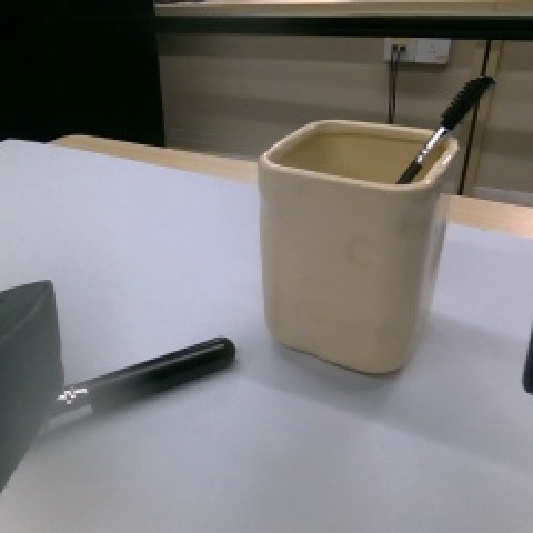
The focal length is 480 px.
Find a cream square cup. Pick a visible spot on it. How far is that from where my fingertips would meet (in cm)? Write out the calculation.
Where the fingertips would meet: pixel (285, 293), depth ≈ 11.2 cm
Cream square cup: pixel (352, 256), depth ≈ 21.2 cm
Ahead = object depth - fingertip depth = 21.2 - 11.2 = 10.0 cm
Right of the fingertips ≈ 3.7 cm
Down from the fingertips ≈ -1.1 cm
Total distance = √(ahead² + right² + down²) = √(10.0² + 3.7² + (-1.1)²) = 10.7 cm
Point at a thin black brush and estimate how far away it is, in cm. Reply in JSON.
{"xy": [445, 127], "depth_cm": 23.4}
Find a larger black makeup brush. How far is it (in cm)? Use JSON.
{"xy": [149, 376], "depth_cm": 24.4}
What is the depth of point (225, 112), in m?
1.72
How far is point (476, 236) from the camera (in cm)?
36.5
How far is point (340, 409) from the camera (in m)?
0.23
